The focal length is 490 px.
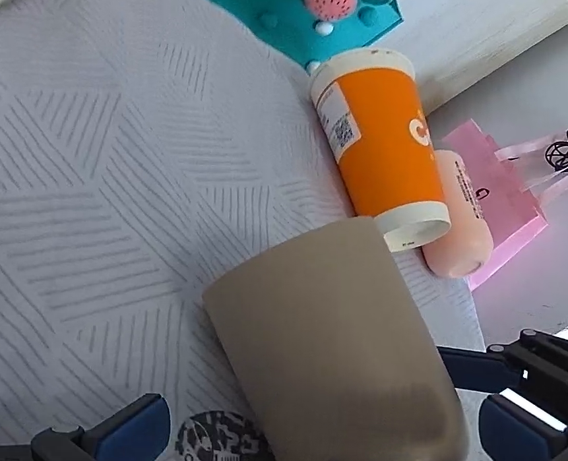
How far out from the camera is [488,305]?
2.937 feet

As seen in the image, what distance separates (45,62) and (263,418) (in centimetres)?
18.2

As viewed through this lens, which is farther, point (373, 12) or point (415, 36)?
point (415, 36)

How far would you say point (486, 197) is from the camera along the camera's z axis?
36.16 inches

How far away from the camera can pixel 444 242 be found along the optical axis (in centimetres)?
37.9

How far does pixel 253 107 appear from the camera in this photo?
31.5cm

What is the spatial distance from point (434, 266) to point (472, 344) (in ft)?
0.268

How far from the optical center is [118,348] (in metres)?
0.164

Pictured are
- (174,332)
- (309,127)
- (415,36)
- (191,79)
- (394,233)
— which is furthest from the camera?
(415,36)

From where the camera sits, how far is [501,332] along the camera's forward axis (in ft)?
2.794

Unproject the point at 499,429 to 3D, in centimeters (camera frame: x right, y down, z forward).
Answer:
(6.0, 5.5, 12.0)

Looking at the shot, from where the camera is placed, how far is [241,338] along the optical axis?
0.170 m

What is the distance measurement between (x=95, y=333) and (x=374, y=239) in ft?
0.342

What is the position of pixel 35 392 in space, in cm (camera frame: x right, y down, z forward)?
(-7.8, 4.8, 13.2)

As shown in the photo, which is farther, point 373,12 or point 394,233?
point 373,12

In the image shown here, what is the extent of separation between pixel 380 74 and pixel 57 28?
8.57 inches

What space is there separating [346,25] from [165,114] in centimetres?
57.3

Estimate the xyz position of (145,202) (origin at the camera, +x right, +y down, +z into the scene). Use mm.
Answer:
(-60, -13, 208)

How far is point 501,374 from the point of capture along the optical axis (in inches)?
7.71

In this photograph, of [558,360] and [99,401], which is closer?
[99,401]

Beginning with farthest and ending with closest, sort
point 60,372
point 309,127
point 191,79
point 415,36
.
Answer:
point 415,36
point 309,127
point 191,79
point 60,372

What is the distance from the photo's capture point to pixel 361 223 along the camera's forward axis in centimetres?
17.5

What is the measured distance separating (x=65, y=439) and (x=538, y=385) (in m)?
0.183
